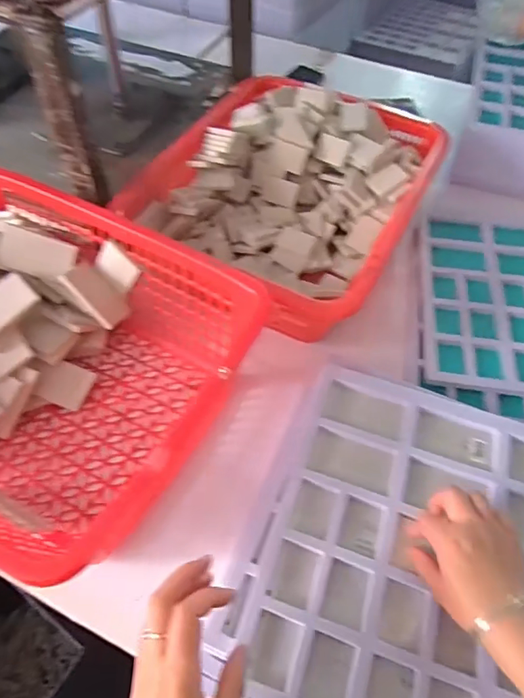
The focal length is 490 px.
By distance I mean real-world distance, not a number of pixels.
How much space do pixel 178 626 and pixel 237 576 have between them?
150mm

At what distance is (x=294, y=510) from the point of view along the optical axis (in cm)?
50.3

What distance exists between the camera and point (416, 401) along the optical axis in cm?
57.9

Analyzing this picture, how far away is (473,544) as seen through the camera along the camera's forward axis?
0.407m

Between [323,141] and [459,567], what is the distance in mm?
620

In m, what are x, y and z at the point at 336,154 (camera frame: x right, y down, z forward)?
(0.115, -0.300, 0.758)

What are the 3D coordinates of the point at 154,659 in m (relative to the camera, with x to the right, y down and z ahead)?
(-0.073, 0.211, 0.333)

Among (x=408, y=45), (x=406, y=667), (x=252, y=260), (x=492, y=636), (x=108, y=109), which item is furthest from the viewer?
(x=408, y=45)

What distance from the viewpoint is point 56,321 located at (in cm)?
62.7

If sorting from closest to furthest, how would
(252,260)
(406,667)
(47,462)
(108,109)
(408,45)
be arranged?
(406,667), (47,462), (252,260), (108,109), (408,45)

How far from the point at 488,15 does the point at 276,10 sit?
53.0 centimetres

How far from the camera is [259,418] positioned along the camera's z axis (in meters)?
0.627

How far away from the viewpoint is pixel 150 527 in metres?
0.544

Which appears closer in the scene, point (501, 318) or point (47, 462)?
point (47, 462)

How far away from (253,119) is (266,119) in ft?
0.073

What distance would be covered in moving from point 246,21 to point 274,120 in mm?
253

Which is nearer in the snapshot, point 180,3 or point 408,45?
point 180,3

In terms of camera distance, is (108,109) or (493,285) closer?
(493,285)

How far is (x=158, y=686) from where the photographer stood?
32.4cm

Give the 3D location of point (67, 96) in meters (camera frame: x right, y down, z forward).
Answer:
(-0.217, -0.282, 0.548)

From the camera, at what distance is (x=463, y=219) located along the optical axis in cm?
86.9

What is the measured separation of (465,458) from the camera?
1.801 ft

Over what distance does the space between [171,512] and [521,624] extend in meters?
0.351
